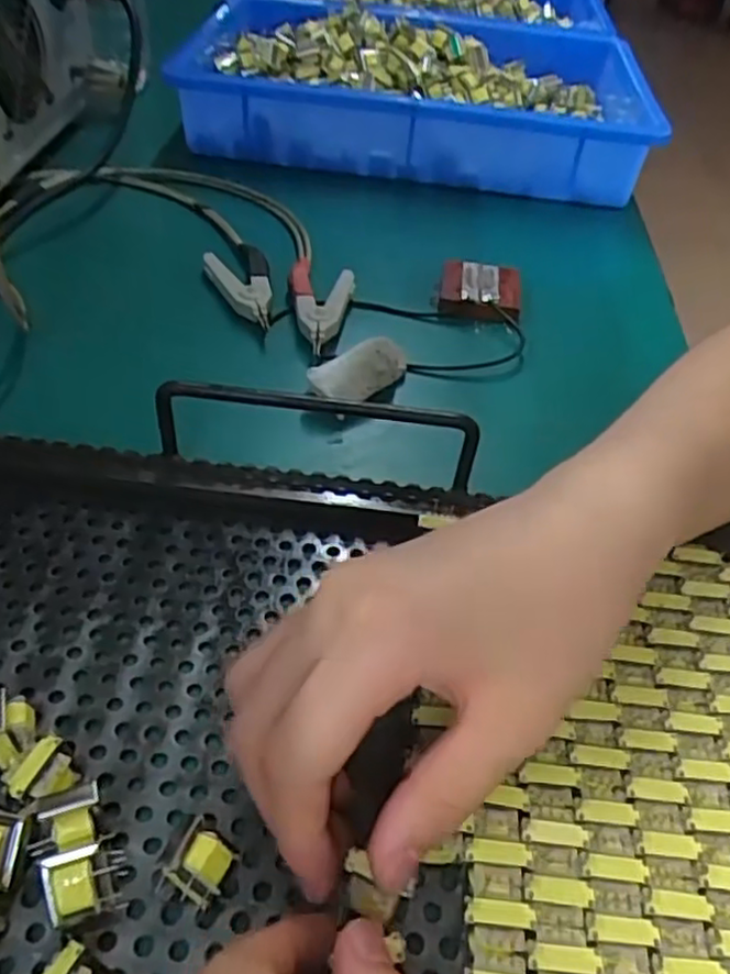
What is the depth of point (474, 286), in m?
0.459
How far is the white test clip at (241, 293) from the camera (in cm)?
45.1
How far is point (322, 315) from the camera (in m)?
0.429
